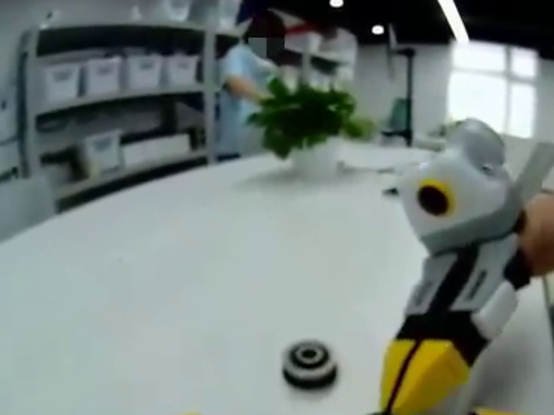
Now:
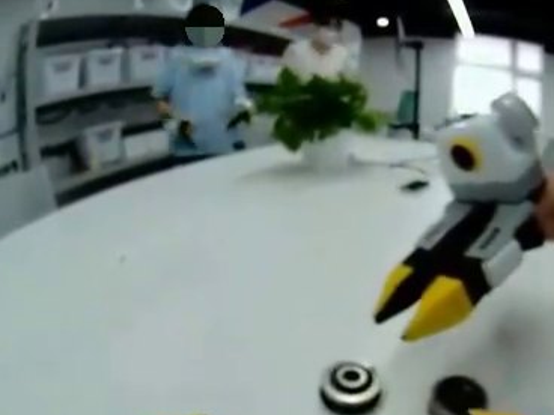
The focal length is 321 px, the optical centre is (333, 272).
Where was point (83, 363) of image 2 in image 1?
[82, 348]
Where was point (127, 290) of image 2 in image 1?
[123, 287]
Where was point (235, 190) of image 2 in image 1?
[227, 196]
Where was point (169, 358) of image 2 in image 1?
[158, 343]
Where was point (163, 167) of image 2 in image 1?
[160, 175]
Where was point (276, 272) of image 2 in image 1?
[258, 270]
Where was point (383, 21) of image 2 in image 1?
[378, 29]
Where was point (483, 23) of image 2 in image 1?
[477, 29]
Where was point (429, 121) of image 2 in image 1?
[423, 127]
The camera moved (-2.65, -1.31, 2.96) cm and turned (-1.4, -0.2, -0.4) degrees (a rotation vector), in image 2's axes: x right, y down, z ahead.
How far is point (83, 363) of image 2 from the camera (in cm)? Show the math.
Same point in image 1: (82, 348)
Lens distortion: too large to triangulate
Depth by eye ≈ 22.0 cm
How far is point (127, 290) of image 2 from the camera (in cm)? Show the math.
Same point in image 1: (123, 287)
Lens distortion: too large to triangulate
Depth by eye ≈ 33.0 cm
